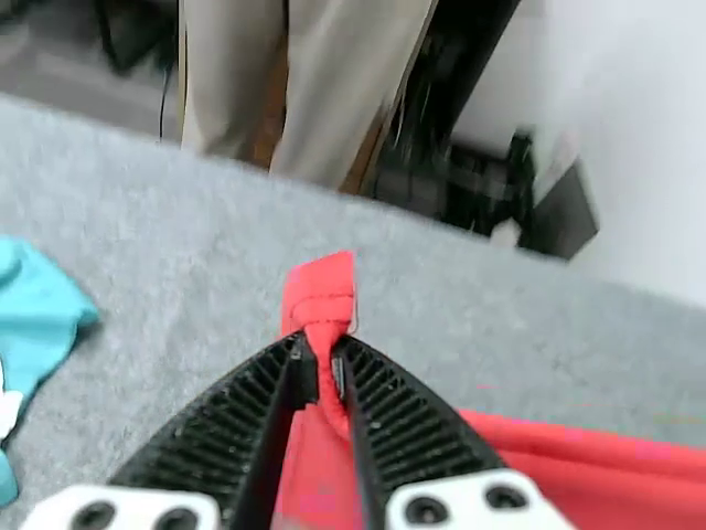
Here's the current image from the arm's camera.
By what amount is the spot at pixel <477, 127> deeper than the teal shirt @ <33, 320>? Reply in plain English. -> With the teal shirt @ <33, 320> set to zero depth, the spot at pixel <477, 127> sits at 0.957 m.
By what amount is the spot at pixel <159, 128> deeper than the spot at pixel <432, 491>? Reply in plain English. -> With the spot at pixel <432, 491> set to zero depth, the spot at pixel <159, 128> sits at 1.417 m.
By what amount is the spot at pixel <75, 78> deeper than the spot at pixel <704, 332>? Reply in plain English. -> With the spot at pixel <704, 332> set to zero depth, the spot at pixel <75, 78> sits at 0.941 m.
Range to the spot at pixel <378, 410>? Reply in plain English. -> The distance from the camera to the spot at pixel <378, 410> is 0.098 m.
